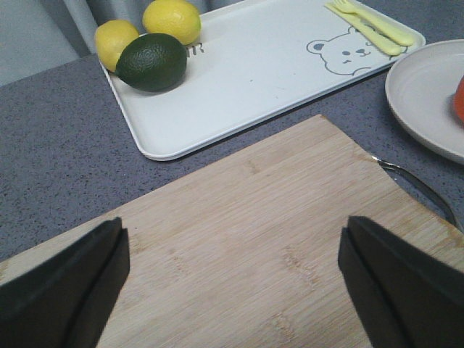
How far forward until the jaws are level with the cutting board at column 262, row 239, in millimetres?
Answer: 143
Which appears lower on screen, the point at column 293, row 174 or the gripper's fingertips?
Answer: the gripper's fingertips
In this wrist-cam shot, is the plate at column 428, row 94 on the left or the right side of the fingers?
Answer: right
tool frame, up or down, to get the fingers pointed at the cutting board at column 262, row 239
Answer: down
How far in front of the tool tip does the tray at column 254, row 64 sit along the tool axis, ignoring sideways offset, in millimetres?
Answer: 379
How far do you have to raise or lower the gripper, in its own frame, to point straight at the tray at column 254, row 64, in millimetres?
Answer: up by 24
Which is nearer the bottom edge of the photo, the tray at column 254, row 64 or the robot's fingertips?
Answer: the robot's fingertips
